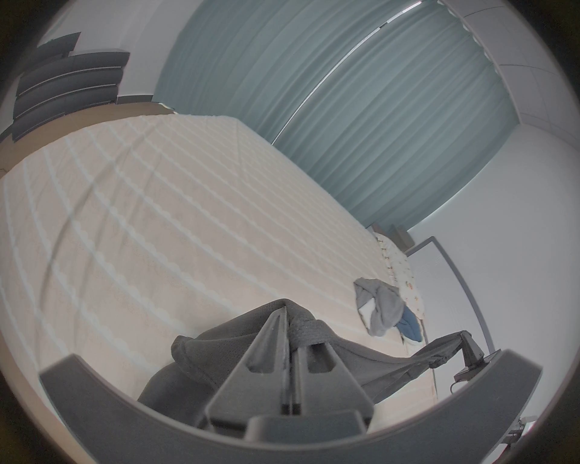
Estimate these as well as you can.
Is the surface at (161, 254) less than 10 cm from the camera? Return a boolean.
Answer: false
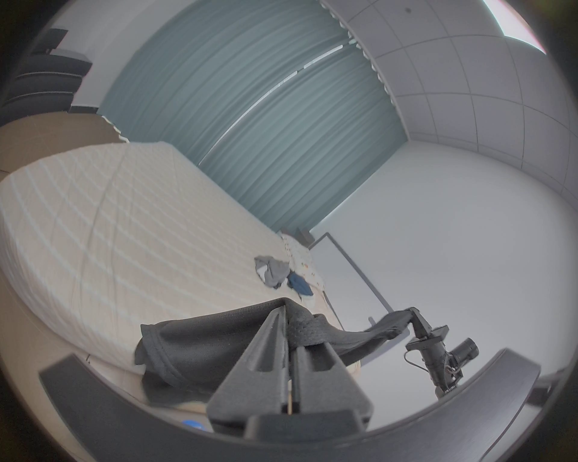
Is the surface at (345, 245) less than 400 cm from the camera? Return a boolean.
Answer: true
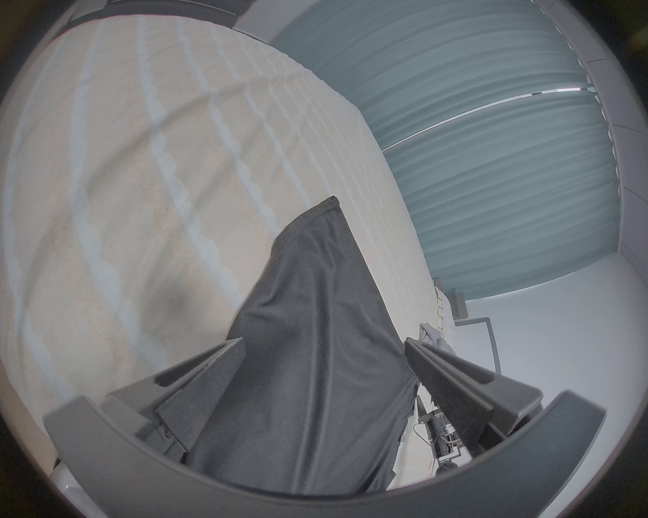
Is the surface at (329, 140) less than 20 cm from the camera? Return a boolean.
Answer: false
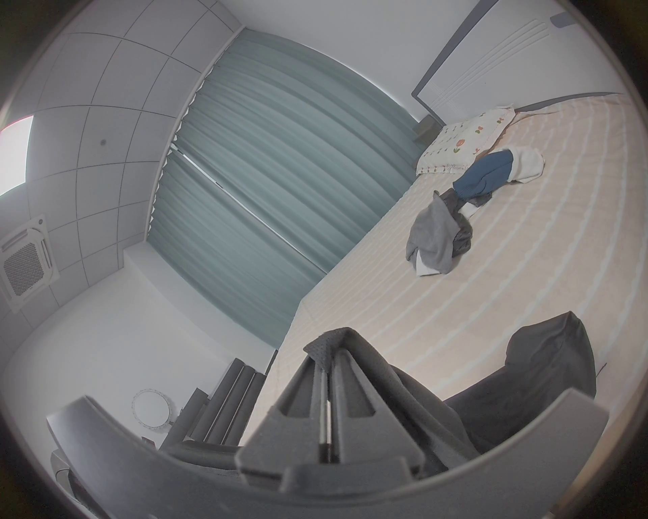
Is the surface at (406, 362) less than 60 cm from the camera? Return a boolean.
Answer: true
